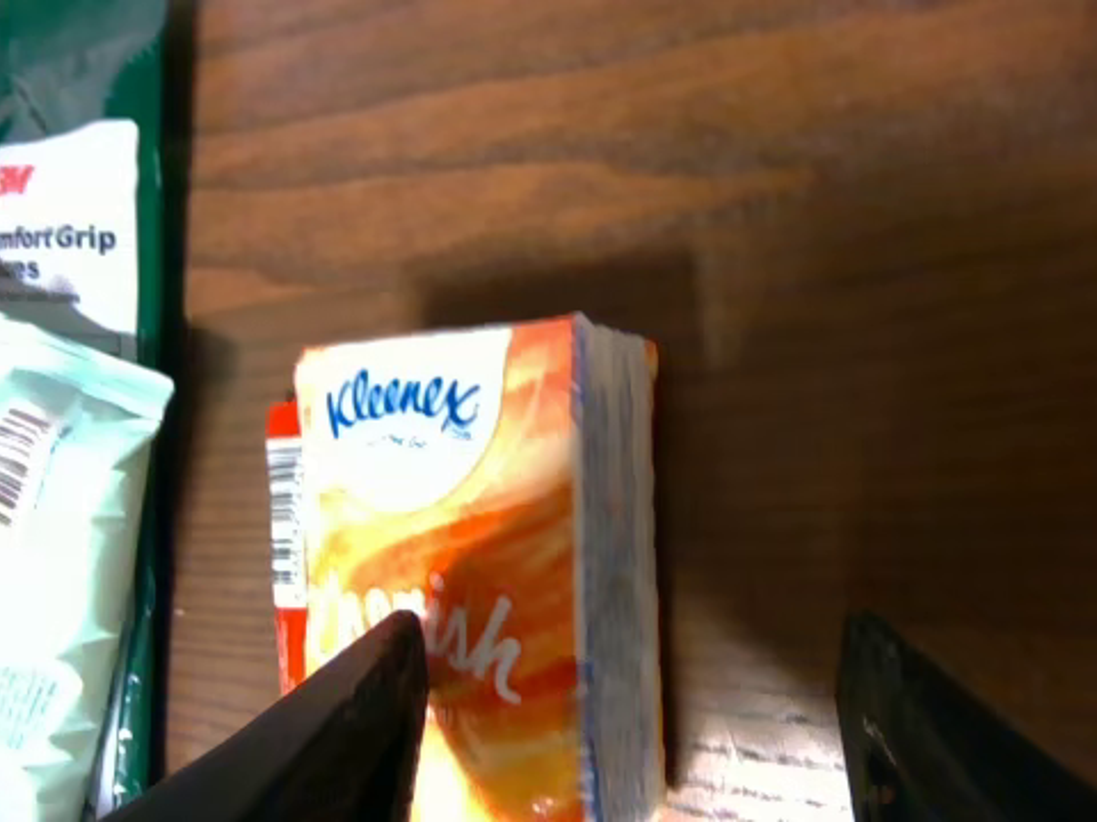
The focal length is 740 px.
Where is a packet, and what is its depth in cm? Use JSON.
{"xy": [476, 430], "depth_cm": 9.4}
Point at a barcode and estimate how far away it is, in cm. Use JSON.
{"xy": [19, 441], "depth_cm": 15.2}
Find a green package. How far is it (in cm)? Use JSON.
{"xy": [28, 71], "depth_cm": 18.5}
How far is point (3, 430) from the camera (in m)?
0.152
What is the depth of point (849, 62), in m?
0.103
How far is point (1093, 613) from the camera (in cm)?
8.9
